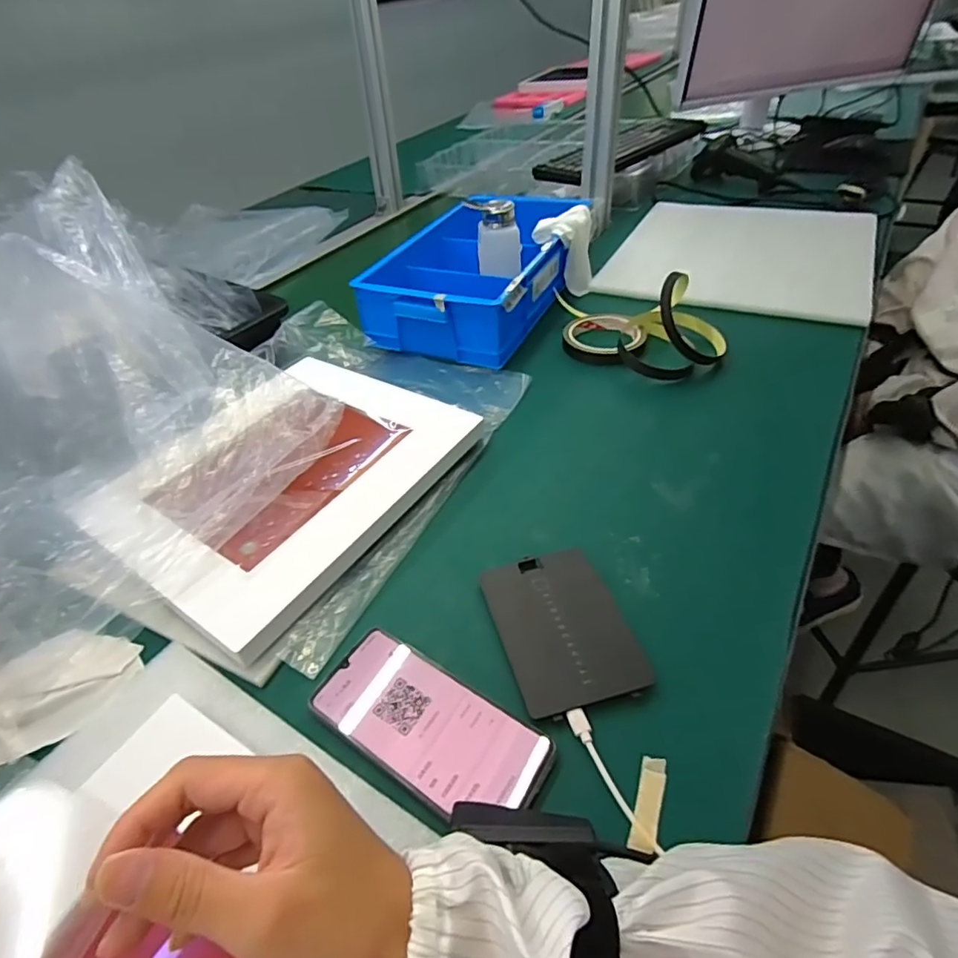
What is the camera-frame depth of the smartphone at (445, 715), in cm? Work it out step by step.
Edge pixels: (333, 671), (531, 801)
Physical span across the view ~ 14.8 cm
Span in pixels = sqrt((531 - 333)**2 + (801 - 671)**2) = 237 px
Focal length ~ 550 px
Depth = focal length * physical span / span in pixels = 550 * 14.8 / 237 = 34.3 cm
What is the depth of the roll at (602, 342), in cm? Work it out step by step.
Edge pixels: (561, 337), (648, 337)
Physical span across the view ~ 10.2 cm
Span in pixels = 648 - 561 = 87 px
Depth = focal length * physical span / span in pixels = 550 * 10.2 / 87 = 64.5 cm
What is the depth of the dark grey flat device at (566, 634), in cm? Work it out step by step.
Edge pixels: (527, 557), (585, 707)
Physical span across the view ~ 11.3 cm
Span in pixels = sqrt((585 - 527)**2 + (707 - 557)**2) = 161 px
Depth = focal length * physical span / span in pixels = 550 * 11.3 / 161 = 38.6 cm
